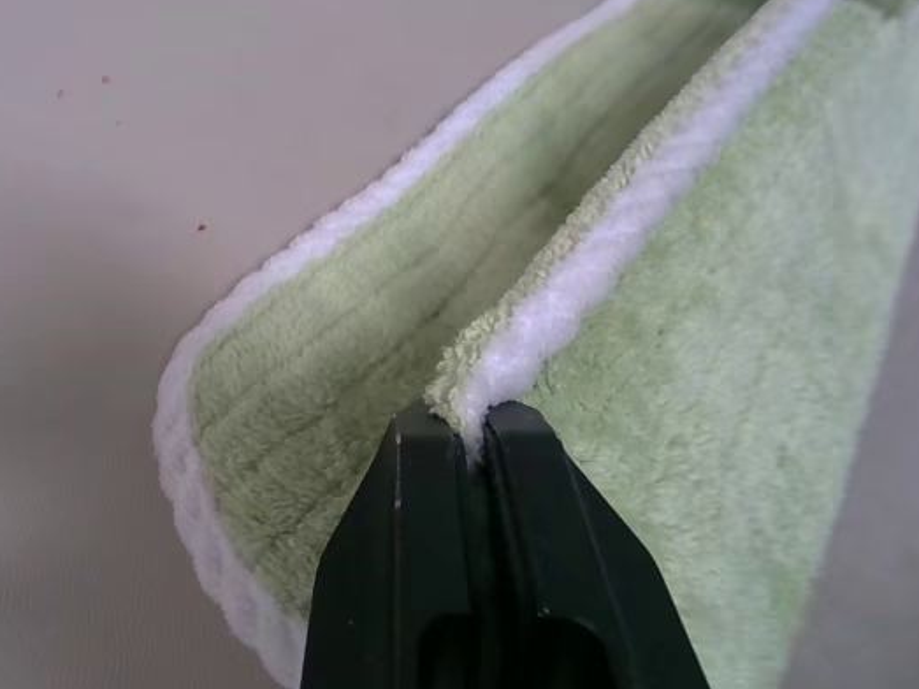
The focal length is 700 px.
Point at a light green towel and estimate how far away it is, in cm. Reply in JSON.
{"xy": [712, 334], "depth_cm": 12.4}
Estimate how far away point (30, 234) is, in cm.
14.7
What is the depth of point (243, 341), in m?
0.13
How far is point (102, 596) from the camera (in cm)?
11.1
